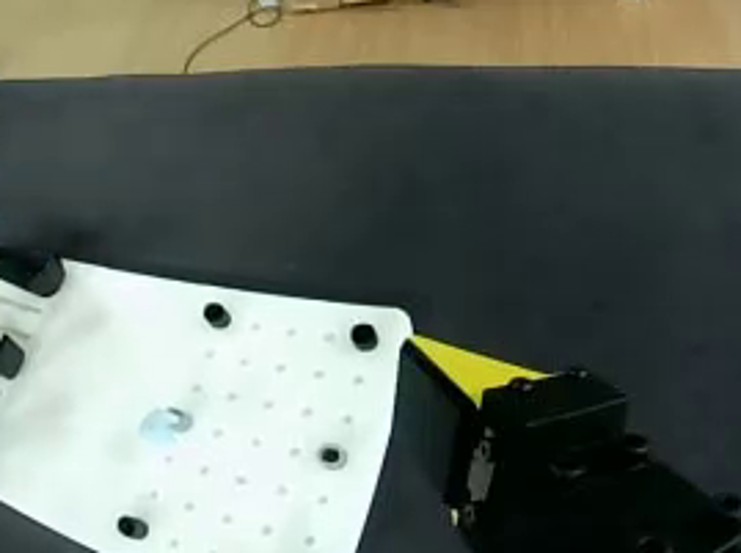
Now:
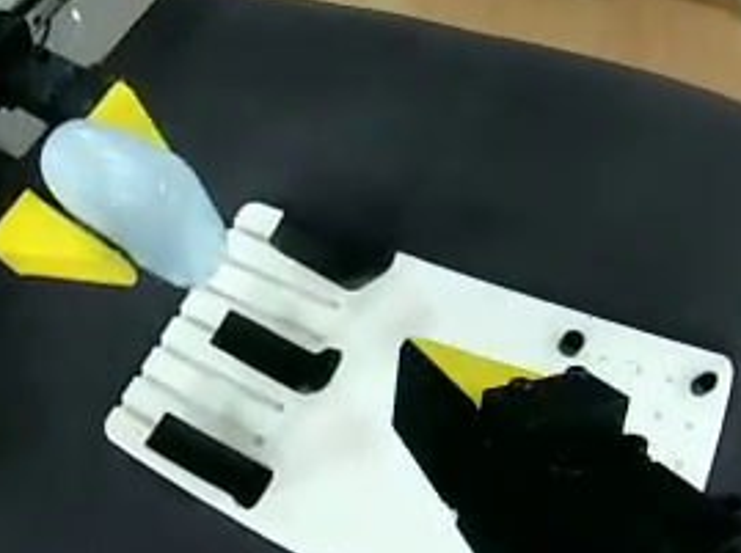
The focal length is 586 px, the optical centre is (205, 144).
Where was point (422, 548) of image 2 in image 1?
[101, 499]
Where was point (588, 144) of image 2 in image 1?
[266, 144]
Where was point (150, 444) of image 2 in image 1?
out of view
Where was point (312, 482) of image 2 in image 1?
[21, 448]
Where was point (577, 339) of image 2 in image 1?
[222, 310]
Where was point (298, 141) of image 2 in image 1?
[37, 194]
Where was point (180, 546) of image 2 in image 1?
out of view
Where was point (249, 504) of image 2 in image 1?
out of view
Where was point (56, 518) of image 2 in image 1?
out of view
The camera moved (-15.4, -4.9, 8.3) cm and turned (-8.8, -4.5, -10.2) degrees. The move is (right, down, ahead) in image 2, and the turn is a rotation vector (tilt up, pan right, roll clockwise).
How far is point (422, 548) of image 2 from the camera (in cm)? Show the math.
Match in image 1: (101, 499)
Lens distortion: too large to triangulate
Depth ≈ 19.6 cm
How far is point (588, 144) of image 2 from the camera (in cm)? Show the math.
Match in image 1: (266, 144)
Lens distortion: too large to triangulate
Depth ≈ 29.5 cm
